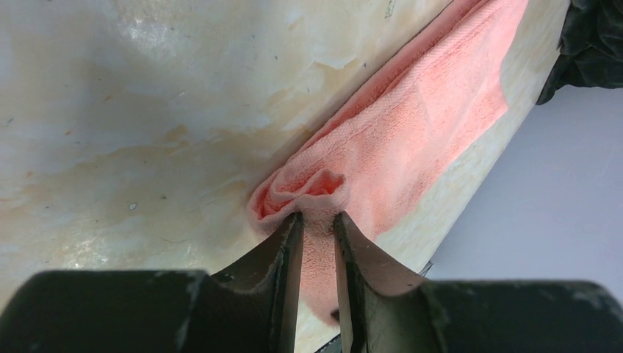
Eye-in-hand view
The towel near x=372, y=159 left of the gripper? No
